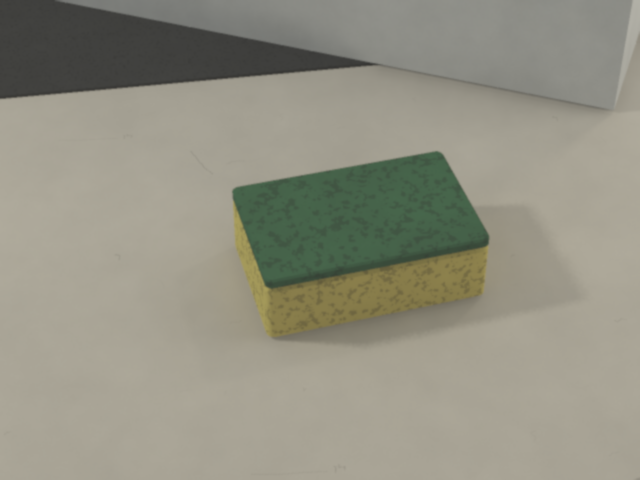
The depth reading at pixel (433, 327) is 68.6 cm.
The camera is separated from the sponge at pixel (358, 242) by 67.3 cm.
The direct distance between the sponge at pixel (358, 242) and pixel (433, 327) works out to 5.8 cm.
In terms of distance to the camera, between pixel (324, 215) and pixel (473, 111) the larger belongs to pixel (473, 111).
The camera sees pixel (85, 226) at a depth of 74.3 cm.
